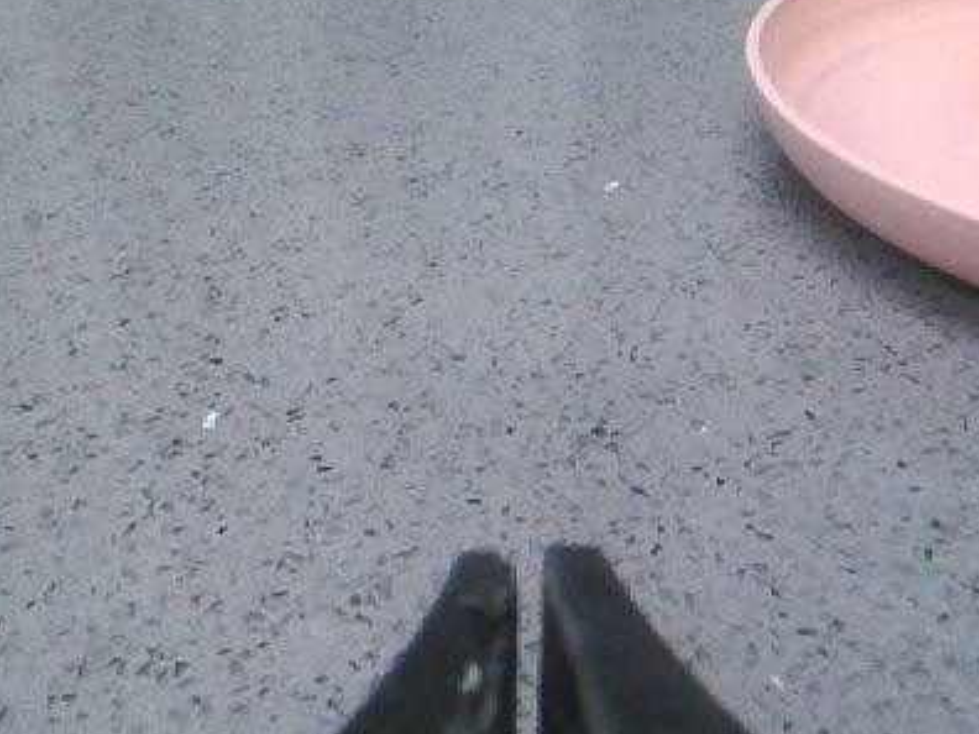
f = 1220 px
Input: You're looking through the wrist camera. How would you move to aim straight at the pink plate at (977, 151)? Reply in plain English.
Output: You'd go 0.118m right and 0.009m up.
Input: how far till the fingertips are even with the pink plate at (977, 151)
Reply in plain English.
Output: Estimated 0.211m.
